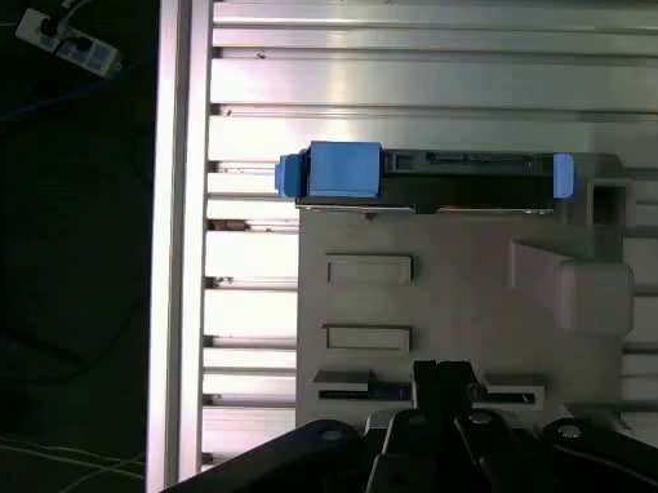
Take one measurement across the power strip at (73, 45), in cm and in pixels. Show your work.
Physical span ≈ 23.8 cm
Opposite edges: (21, 21), (120, 68)
Span in pixels = √((120 - 21)² + (68 - 21)²) = 110 px
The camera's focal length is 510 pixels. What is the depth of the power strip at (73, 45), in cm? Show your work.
Distance = focal length × physical span / span in pixels = 510 × 23.8 / 110 = 110.3 cm
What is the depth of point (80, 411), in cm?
115.4
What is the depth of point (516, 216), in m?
0.342
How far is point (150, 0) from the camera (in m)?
1.182
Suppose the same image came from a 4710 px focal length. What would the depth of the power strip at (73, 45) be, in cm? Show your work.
Distance = focal length × physical span / span in pixels = 4710 × 23.8 / 110 = 1019.1 cm
